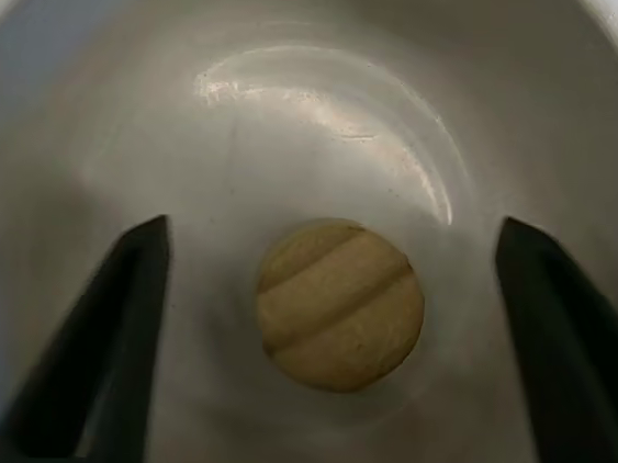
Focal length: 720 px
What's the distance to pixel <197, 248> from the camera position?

Pixel <197, 248> has a depth from the camera of 15.2 cm.

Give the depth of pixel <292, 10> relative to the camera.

Seen from the camera, pixel <292, 10> lies at a depth of 14.9 cm.

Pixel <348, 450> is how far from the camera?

Measured from the camera, pixel <348, 450> is 15.0 cm away.

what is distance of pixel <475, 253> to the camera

Seen from the camera, pixel <475, 253> lies at a depth of 15.6 cm.

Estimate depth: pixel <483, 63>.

Looking through the camera, pixel <483, 63> is about 14.0 cm away.

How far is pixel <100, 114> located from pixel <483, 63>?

The straight-line distance between pixel <100, 114> and pixel <483, 63> is 7.4 cm.

